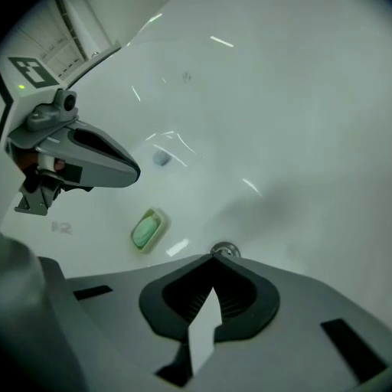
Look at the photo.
**depth of the dish at 148,229
A rough figure will do.**
About 285 mm

**Guess how far the point at 286,229 is from the lens. A rough figure will do.**
About 174 mm

**depth from camera for the point at 116,250
A rough figure will do.**
About 326 mm

**What is the distance between the camera and the point at 116,152? A rough figure will do.**
About 124 mm

